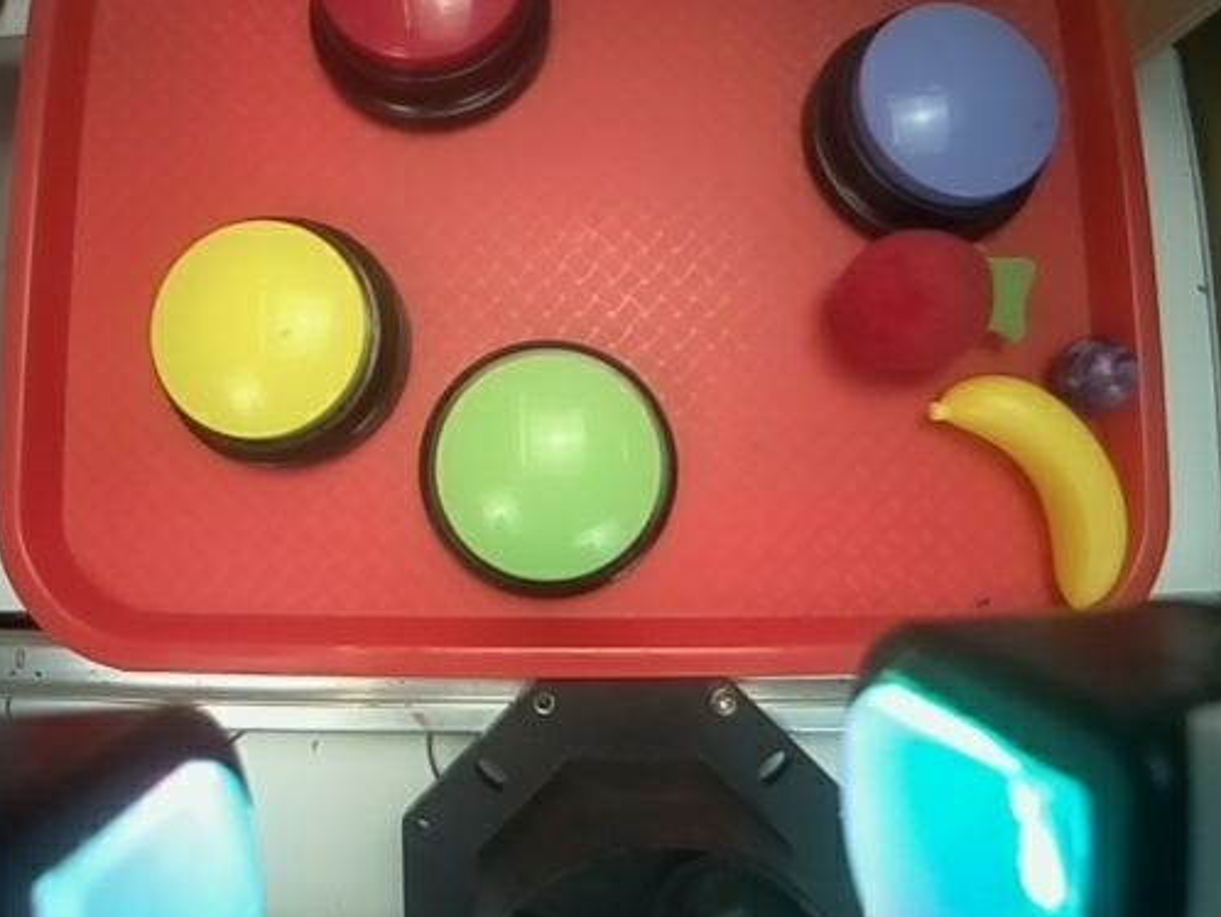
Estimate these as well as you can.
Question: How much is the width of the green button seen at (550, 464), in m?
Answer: 0.080

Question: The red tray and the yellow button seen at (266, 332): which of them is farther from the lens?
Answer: red tray

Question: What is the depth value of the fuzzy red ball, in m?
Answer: 0.255

